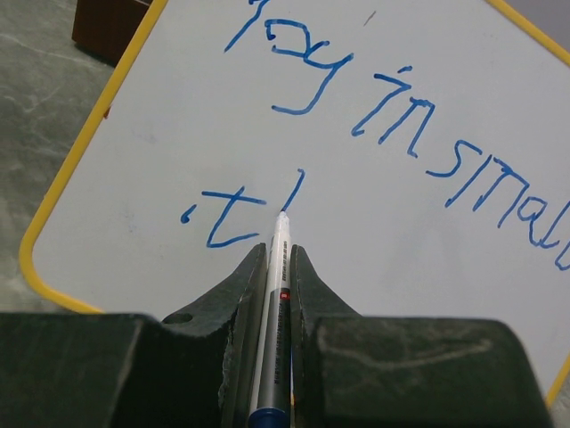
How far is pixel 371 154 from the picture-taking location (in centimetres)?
20.9

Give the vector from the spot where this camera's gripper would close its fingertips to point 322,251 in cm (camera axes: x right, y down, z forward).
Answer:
(2.3, 0.4, 6.0)

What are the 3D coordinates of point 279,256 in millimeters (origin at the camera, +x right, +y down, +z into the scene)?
(-5, 18, 144)

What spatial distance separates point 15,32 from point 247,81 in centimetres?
30.8

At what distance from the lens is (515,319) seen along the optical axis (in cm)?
23.7

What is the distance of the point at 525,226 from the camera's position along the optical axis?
232mm

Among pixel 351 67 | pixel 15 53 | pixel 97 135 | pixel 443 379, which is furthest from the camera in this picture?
pixel 15 53

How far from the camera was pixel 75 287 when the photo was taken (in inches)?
7.35

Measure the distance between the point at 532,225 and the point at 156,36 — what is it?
0.26m

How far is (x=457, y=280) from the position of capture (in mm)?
227

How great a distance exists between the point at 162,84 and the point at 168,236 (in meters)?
0.08

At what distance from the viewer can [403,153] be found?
0.21 m

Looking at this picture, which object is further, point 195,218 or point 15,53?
point 15,53

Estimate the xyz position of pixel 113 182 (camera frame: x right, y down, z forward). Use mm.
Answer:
(-95, -16, 185)

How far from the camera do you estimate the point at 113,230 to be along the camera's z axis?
18.8 cm

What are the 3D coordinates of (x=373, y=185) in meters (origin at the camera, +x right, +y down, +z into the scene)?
(0.049, -0.017, 0.211)

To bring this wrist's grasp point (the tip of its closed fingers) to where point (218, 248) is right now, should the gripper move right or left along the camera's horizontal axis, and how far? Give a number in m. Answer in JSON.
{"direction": "left", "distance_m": 0.036}

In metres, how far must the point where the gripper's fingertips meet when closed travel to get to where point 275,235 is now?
0.02

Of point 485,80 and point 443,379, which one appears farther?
point 485,80

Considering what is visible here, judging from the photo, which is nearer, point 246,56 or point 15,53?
point 246,56

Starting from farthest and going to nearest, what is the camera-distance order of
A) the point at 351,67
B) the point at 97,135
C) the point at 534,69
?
the point at 534,69
the point at 351,67
the point at 97,135

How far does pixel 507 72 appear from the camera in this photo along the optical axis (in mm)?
220

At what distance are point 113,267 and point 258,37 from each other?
0.15 meters

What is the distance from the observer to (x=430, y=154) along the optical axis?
0.22 metres

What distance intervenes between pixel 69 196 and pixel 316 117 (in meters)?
0.14

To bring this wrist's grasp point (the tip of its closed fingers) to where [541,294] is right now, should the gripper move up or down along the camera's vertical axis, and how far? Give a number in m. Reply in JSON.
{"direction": "down", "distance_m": 0.038}

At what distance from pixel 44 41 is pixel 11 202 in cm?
20.9
